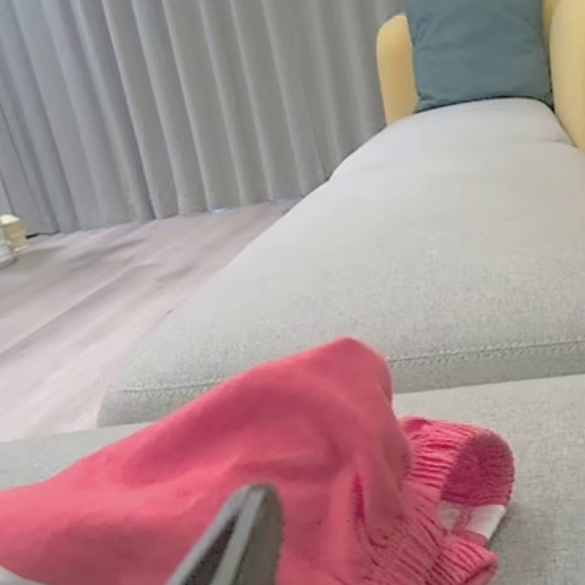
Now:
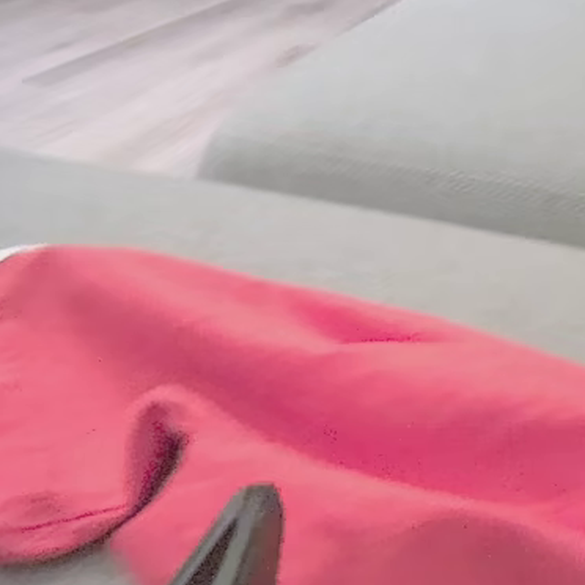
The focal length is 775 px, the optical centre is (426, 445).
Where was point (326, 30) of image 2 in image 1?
[194, 289]
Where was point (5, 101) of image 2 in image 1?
out of view
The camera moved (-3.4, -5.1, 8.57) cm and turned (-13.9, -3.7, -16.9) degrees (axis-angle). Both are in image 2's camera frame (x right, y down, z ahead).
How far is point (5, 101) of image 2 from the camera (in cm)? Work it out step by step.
Match in image 1: out of view, so can't triangulate
Depth by eye: about 159.2 cm
